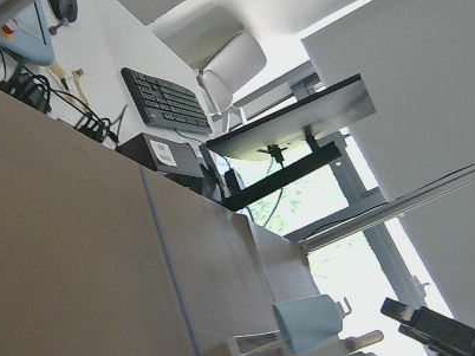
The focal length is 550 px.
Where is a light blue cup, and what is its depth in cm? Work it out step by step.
Position in the image: (307, 319)
Edge pixels: (280, 330), (342, 309)
Size in the image = √((342 − 280)² + (330 − 309)²) = 65 px
Real size ≈ 9.2 cm
Distance from the camera = focal length × real size ÷ size in the image = 550 × 9.2 ÷ 65 = 77.8 cm
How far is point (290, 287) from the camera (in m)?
1.221
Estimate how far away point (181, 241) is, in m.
0.854
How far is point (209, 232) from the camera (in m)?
0.974
